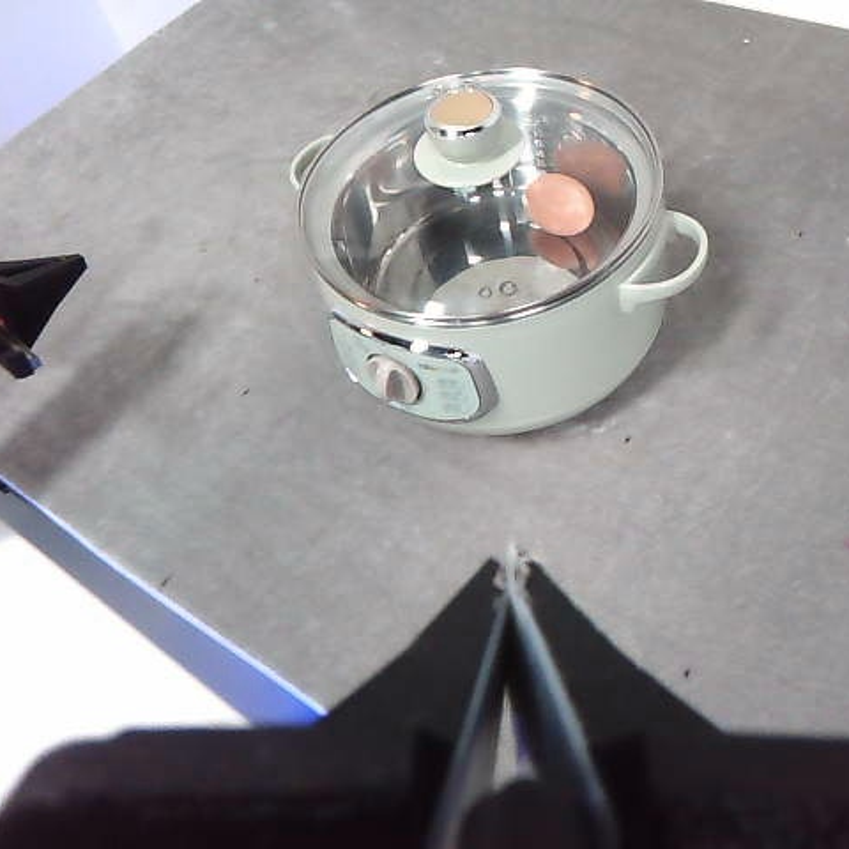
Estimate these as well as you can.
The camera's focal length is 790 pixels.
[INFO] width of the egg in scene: 5 centimetres
